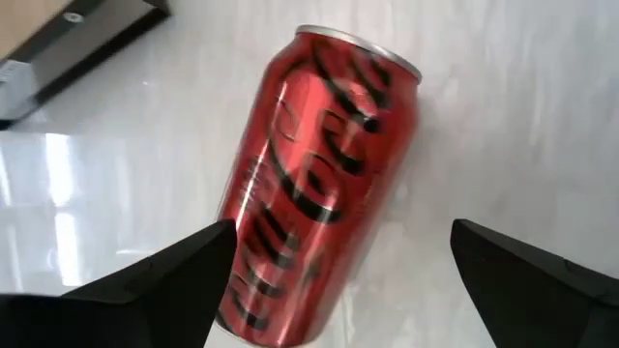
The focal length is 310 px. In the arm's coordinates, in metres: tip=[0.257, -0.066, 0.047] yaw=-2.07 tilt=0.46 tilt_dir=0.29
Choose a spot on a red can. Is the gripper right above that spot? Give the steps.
Red can: at (314, 188)
Spot straight below the gripper: (341, 230)
Offset right in the image ~ -0.008 m
Offset up in the image ~ 0.015 m
Image right, in the arm's axes = (cos(yaw), sin(yaw)) = (cos(-2.07), sin(-2.07)) = (-0.479, -0.878)
Image up, in the arm's axes = (-sin(yaw), cos(yaw)) = (0.878, -0.479)
Move = offset right * image right + offset up * image up = -0.008 * (-0.479, -0.878) + 0.015 * (0.878, -0.479) = (0.017, 0.000) m
Target = tip + move = (0.257, -0.066) + (0.017, 0.000) = (0.274, -0.066) m
Distance to move = sqrt(0.017**2 + 0.000**2) = 0.017 m
Lined up (within 0.02 m)? 0.017 < 0.02, so yes
